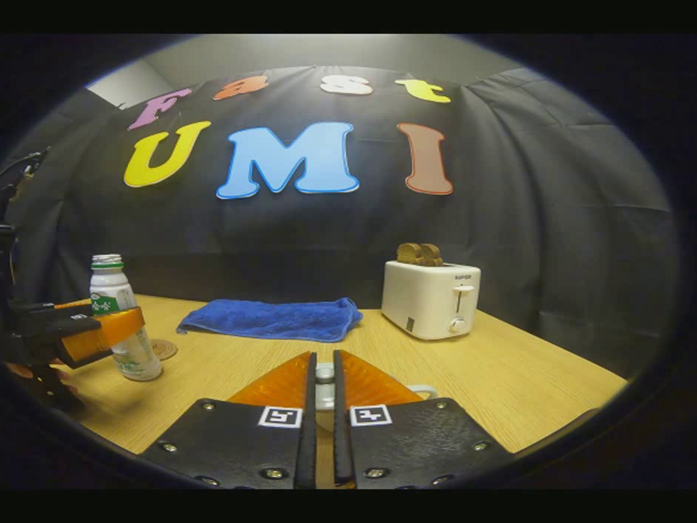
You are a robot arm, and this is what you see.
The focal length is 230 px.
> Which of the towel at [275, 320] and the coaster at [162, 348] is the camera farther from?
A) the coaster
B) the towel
B)
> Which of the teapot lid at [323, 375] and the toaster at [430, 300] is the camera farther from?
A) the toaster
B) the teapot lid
A)
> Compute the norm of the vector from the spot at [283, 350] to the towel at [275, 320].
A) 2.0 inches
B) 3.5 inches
B)
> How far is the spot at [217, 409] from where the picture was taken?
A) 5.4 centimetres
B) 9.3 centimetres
A)
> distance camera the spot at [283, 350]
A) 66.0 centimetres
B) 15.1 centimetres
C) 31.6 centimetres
C)
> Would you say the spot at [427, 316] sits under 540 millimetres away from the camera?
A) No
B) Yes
B)
